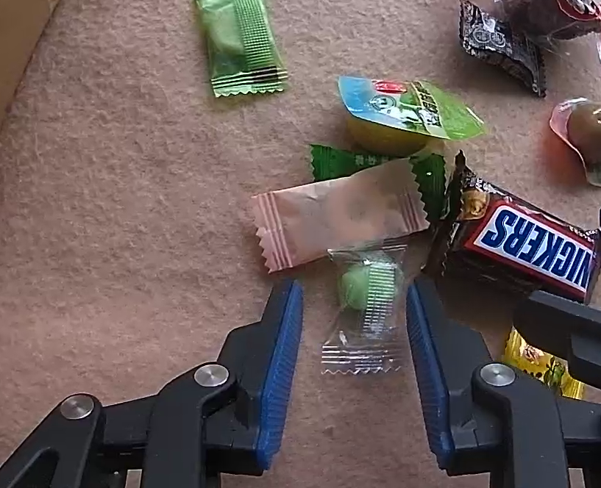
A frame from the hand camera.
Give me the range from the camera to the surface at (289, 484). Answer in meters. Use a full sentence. From the viewpoint of this photo, the surface at (289, 484) is 0.116 m away.
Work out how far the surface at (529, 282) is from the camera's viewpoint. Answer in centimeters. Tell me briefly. The surface at (529, 282) is at a depth of 12.7 cm.
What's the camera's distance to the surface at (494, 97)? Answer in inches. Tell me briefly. The depth of the surface at (494, 97) is 6.0 in.
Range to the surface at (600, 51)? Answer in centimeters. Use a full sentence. From where the picture was taken, the surface at (600, 51) is about 15.3 cm away.
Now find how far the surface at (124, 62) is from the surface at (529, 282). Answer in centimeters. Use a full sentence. The vector from the surface at (529, 282) to the surface at (124, 62) has a length of 14.5 cm.
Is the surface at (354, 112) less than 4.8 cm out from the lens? no
